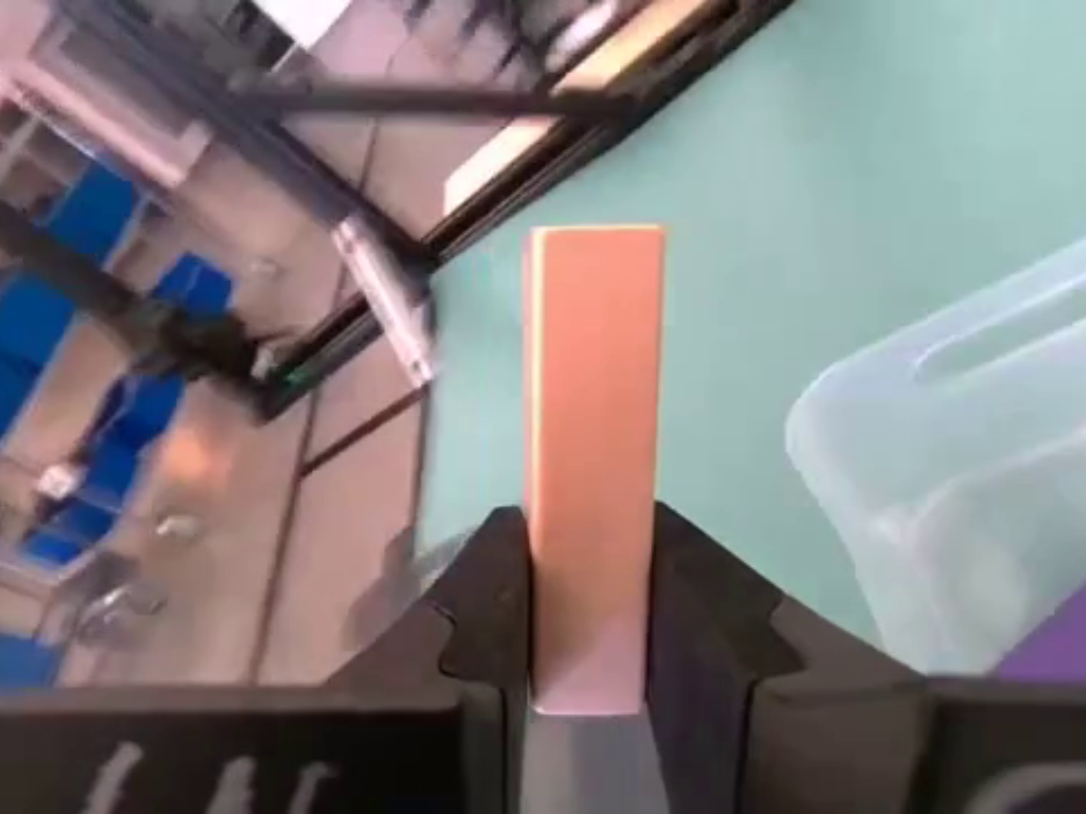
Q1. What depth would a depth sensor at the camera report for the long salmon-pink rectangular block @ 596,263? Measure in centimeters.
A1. 8 cm

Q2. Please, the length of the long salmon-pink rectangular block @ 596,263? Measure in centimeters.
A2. 6 cm

